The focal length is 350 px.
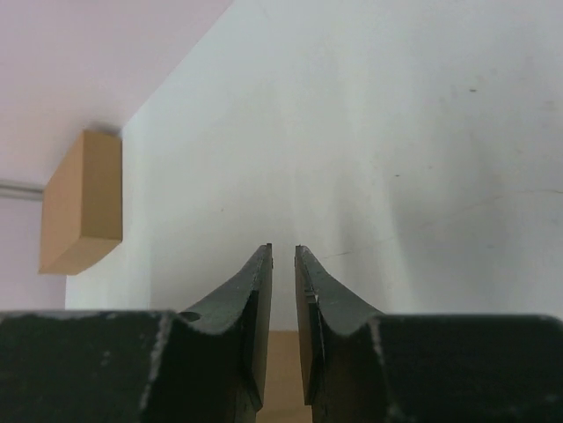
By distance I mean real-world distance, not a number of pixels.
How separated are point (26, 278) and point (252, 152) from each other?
27.51 inches

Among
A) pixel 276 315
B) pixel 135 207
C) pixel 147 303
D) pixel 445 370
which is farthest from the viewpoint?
pixel 135 207

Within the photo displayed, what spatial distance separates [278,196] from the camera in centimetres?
29.2

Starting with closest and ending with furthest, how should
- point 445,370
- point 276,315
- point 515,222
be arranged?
point 445,370, point 515,222, point 276,315

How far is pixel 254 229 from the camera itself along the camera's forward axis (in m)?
0.310

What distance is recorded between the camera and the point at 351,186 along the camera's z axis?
0.788 ft

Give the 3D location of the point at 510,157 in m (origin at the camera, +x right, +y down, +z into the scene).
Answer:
(0.114, -0.029, 0.172)

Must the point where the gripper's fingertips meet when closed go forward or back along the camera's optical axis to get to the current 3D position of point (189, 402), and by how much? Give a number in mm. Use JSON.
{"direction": "back", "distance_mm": 110}

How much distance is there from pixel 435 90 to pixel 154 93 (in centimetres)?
43.7

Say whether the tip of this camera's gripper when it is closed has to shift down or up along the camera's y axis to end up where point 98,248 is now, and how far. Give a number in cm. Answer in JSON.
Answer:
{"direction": "down", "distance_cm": 3.9}

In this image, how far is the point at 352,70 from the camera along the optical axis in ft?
0.826

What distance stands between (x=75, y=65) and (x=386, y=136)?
1.437ft

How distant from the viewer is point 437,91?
0.204m

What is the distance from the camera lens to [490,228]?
0.175m

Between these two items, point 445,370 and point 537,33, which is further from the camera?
point 537,33

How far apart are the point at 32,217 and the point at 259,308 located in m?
0.894

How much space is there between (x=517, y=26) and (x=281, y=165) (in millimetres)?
181

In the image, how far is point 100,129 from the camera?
59.4 cm

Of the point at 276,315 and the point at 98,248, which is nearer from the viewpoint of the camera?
the point at 276,315

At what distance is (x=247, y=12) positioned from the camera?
36.1 cm

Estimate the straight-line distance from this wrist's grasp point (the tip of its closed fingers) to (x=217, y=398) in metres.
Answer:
0.097

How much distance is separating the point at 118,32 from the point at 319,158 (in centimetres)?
32.3

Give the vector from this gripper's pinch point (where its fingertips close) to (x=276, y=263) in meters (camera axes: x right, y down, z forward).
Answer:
(-0.006, 0.024, 0.135)

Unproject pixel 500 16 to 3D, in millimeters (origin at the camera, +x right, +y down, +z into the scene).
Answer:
(116, -107, 184)

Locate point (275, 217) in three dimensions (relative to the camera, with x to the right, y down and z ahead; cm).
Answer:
(-0.8, 0.3, 29.2)

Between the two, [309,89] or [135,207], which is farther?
[135,207]

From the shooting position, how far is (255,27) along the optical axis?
34.8cm
